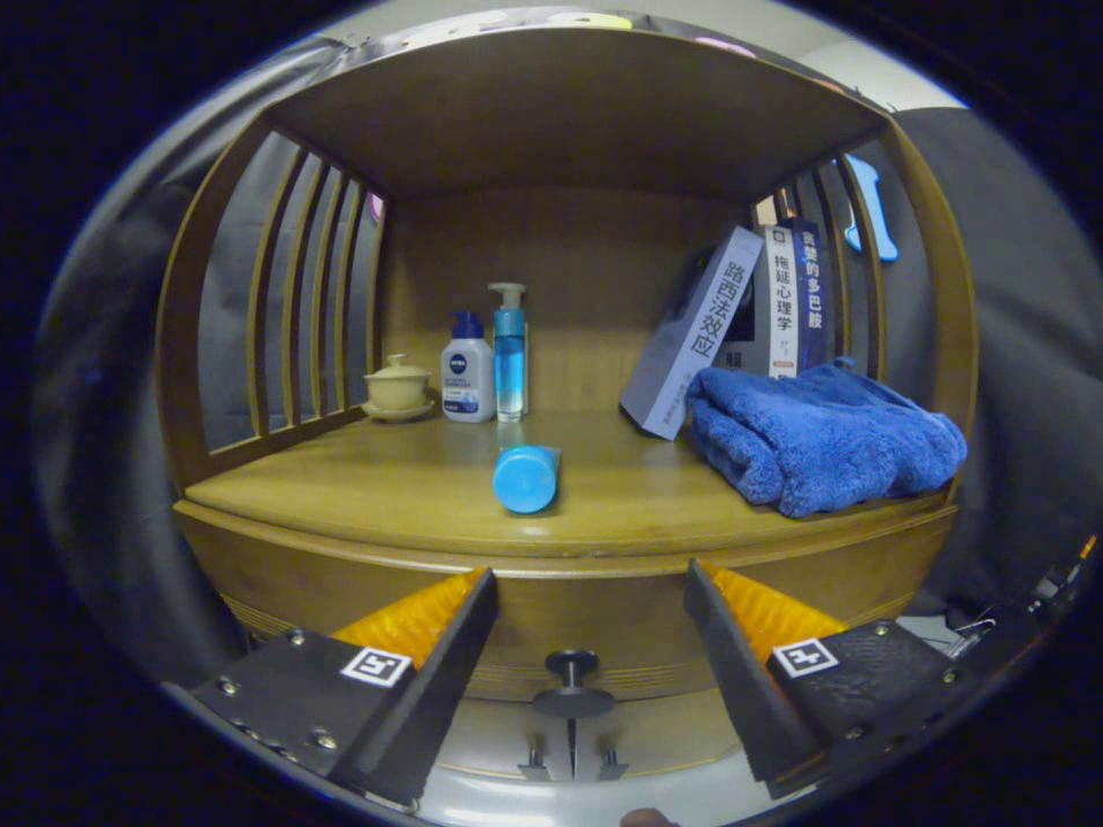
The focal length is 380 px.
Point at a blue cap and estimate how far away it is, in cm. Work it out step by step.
Pixel: (527, 463)
Endpoints: (493, 479), (555, 479)
Span in the image = 555 - 493 = 62 px
True span ≈ 3.1 cm
Depth = focal length * true span / span in the image = 380 * 3.1 / 62 = 19.0 cm
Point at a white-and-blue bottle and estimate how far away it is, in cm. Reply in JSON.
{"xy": [507, 317], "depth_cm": 40.3}
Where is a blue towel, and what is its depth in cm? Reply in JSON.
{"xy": [818, 440], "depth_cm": 17.1}
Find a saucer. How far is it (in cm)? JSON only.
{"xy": [405, 415], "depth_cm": 40.1}
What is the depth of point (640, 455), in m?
0.299
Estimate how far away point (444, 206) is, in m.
0.426
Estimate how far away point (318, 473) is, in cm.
22.4
